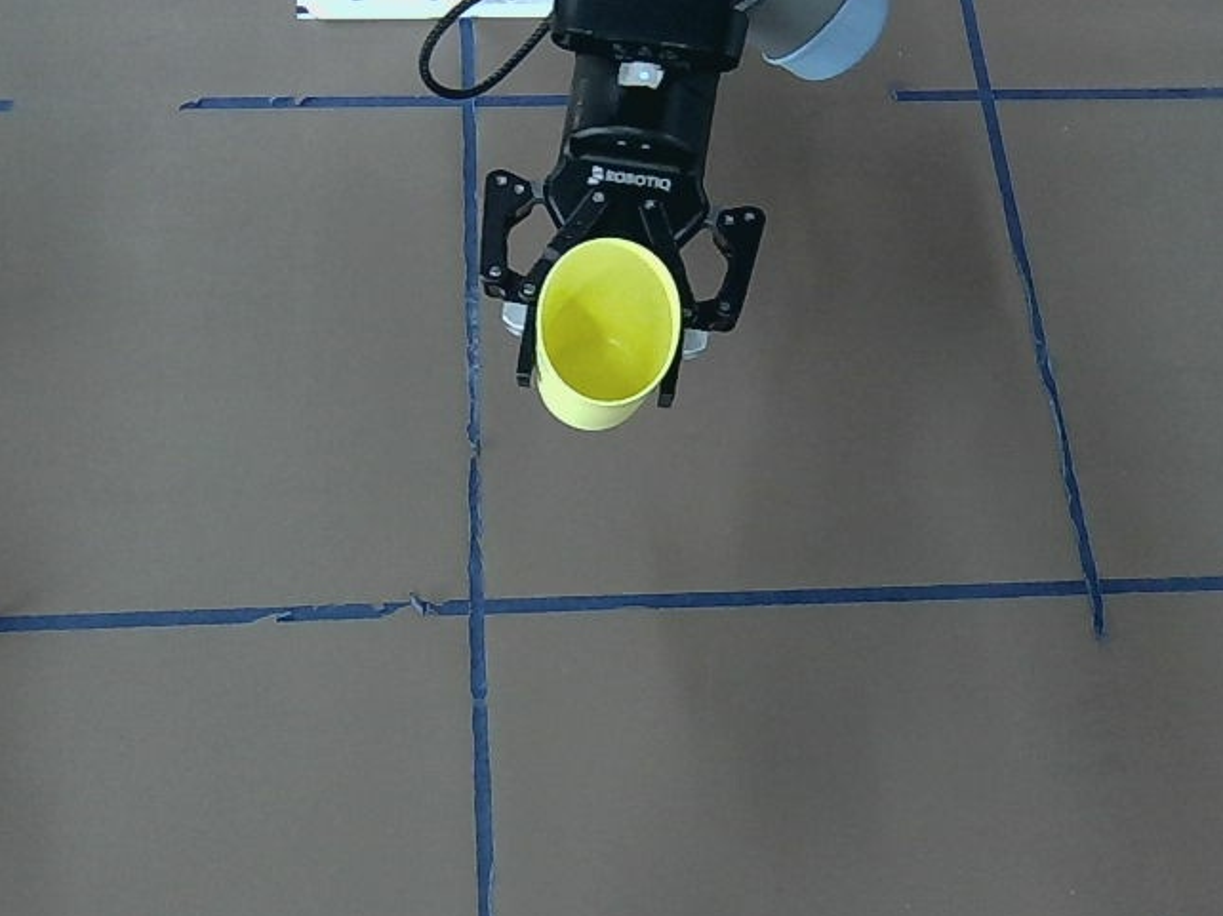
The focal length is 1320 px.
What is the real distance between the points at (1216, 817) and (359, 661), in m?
0.532
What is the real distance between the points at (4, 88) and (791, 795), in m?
0.754
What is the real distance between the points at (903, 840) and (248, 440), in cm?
48.7
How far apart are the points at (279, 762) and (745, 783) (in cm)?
28.1
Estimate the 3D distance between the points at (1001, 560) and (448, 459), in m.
0.370
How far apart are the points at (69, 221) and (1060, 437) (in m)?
0.710
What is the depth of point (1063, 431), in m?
0.907
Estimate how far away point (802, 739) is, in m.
0.810
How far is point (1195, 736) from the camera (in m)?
0.818
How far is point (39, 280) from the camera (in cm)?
91.8
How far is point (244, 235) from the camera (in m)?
0.937
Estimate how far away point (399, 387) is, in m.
0.895
